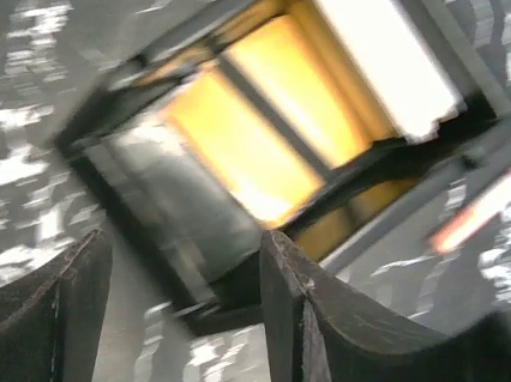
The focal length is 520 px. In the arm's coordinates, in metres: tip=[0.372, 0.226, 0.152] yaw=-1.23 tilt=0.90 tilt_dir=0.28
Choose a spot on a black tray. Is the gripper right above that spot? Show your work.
Black tray: pixel (162, 193)
Going straight down, the gripper lands at: (174, 219)
Gap right in the picture: about -0.007 m
Gap up in the picture: about 0.014 m
Picture right, in the arm's axes = (cos(yaw), sin(yaw)) = (cos(-1.23), sin(-1.23)) = (0.334, -0.942)
Picture up, in the arm's axes = (-sin(yaw), cos(yaw)) = (0.942, 0.334)
Move = gap right * picture right + gap up * picture up = -0.007 * (0.334, -0.942) + 0.014 * (0.942, 0.334) = (0.011, 0.011) m
New position = tip + move = (0.372, 0.226) + (0.011, 0.011) = (0.383, 0.237) m
Distance to move = sqrt(0.011^2 + 0.011^2) = 0.016 m
Lined up (within 0.02 m)? 0.016 < 0.02, so yes
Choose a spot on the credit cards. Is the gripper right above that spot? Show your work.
Credit cards: pixel (253, 144)
Going straight down, the gripper lands at: (174, 219)
Gap right in the picture: about 0.043 m
Gap up in the picture: about 0.040 m
Picture right, in the arm's axes = (cos(yaw), sin(yaw)) = (cos(-1.23), sin(-1.23)) = (0.334, -0.942)
Picture up, in the arm's axes = (-sin(yaw), cos(yaw)) = (0.942, 0.334)
Move = gap right * picture right + gap up * picture up = 0.043 * (0.334, -0.942) + 0.040 * (0.942, 0.334) = (0.052, -0.027) m
New position = tip + move = (0.372, 0.226) + (0.052, -0.027) = (0.424, 0.199) m
Distance to move = sqrt(0.052^2 + (-0.027)^2) = 0.059 m
Lined up (within 0.02 m)? 0.059 >= 0.02, so no
